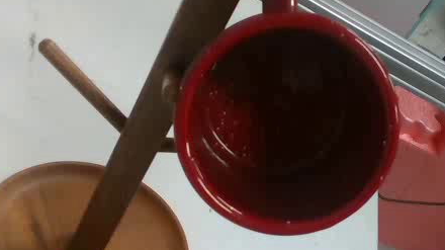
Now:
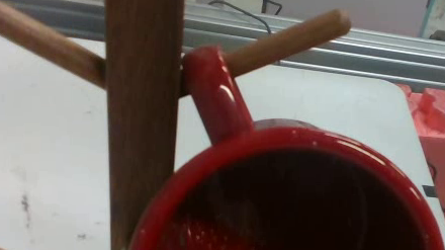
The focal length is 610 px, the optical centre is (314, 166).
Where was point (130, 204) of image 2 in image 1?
[183, 43]
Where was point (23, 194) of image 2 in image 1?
[32, 32]
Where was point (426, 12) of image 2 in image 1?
[417, 20]
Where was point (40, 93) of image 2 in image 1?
out of view
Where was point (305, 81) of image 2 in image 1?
hidden
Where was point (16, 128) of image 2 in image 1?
out of view
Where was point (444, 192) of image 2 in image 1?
hidden
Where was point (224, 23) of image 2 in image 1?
out of view
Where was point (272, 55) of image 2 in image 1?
out of view
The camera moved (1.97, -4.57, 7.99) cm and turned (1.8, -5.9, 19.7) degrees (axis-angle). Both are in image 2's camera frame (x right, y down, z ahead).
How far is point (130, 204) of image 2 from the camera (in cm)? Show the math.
Same point in image 1: (183, 43)
Lens distortion: small
Corrected for the turn = (183, 43) rotated by (-1.8, 5.9, -19.7) degrees = (217, 104)
Shift in y = 104 - 204 = -100 px
Pixels from centre = 104 - 166 = -62 px
Depth = (focal length * move down - pixels from centre * move ahead) / shift = (610 * (-4.57) - (-62) * 7.99) / (-100) = (-2787.7 - (-495.38)) / (-100) = -2292.32 / (-100) = 22.9 cm
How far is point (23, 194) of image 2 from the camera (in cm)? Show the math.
Same point in image 1: (32, 32)
Lens distortion: small
Corrected for the turn = (32, 32) rotated by (-1.8, 5.9, -19.7) degrees = (81, 144)
Shift in x = 81 - 23 = 58 px
Pixels from centre = 81 - 314 = -233 px
Depth = (focal length * move right - pixels from centre * move ahead) / shift = (610 * 1.97 - (-233) * 7.99) / 58 = (1201.7 - (-1861.67)) / 58 = 3063.37 / 58 = 52.8 cm
